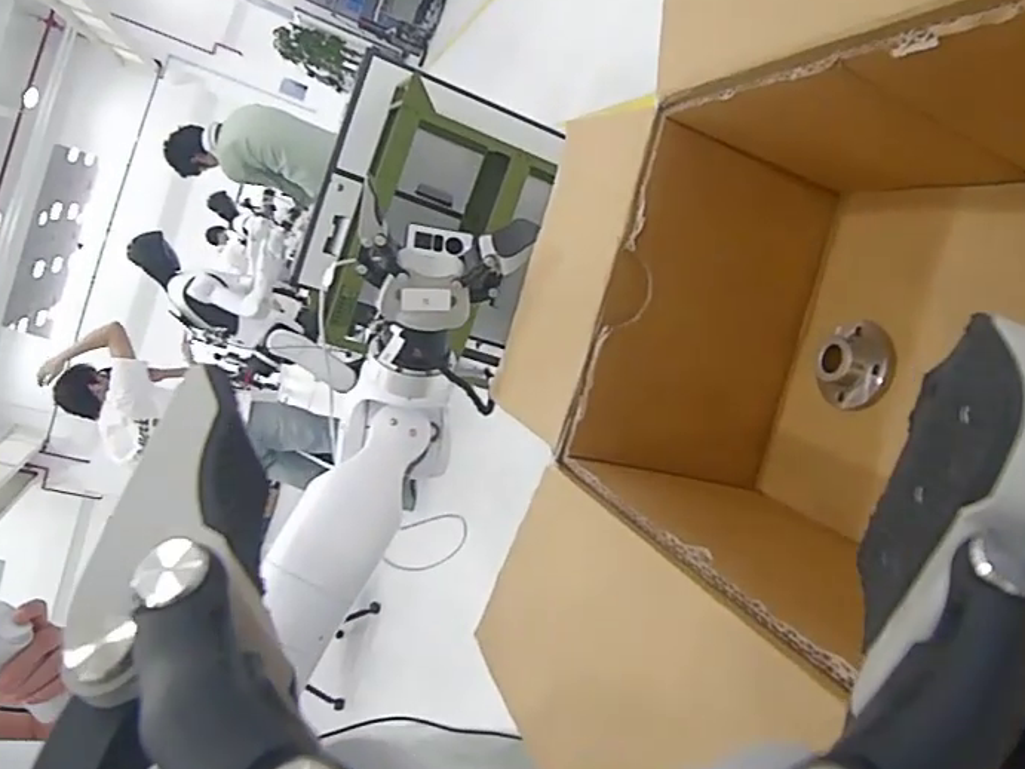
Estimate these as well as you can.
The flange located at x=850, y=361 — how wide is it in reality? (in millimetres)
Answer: 49 millimetres
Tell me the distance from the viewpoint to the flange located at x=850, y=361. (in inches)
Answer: 16.6 inches
